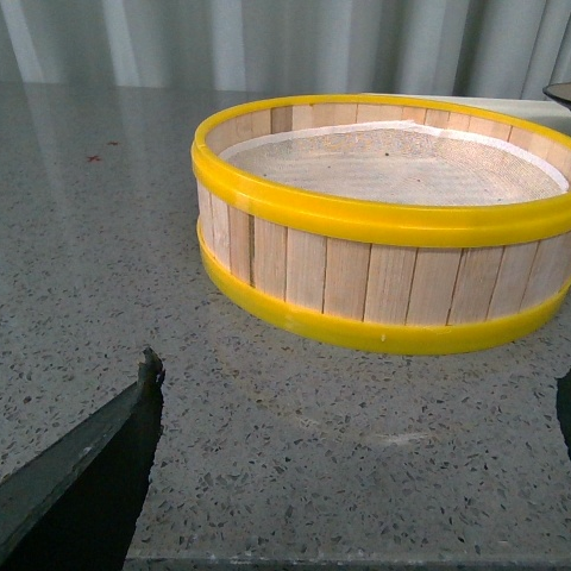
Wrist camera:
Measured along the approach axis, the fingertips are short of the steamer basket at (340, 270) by 0.09 m.
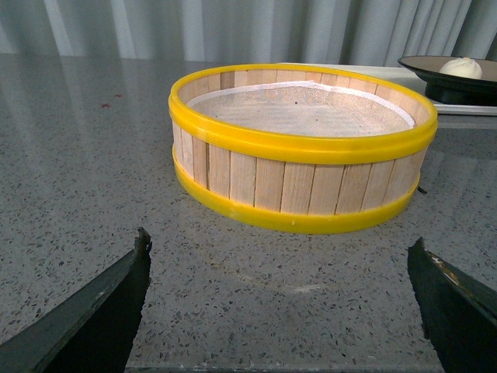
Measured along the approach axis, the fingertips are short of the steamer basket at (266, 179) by 0.09 m.
